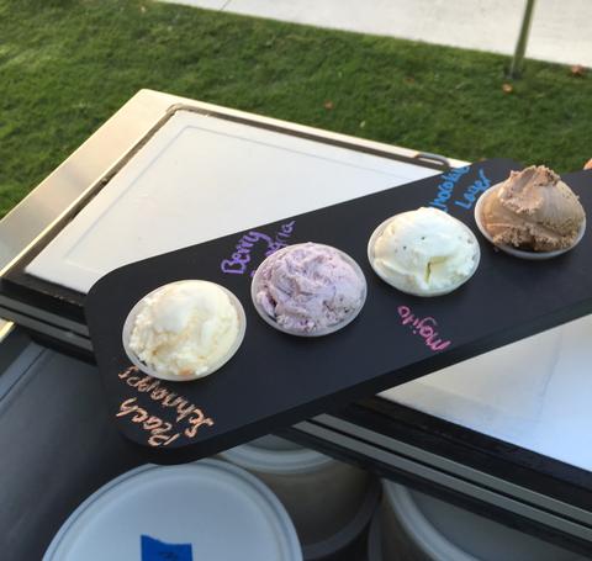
The ice cream scoop seen at 184,329 is roughly 7 centimetres across.
The purple berry ice cream scoop seen at 310,289 is approximately 6 centimetres in width.
The chocolate ice cream scoop seen at 533,211 measures 6 centimetres across.
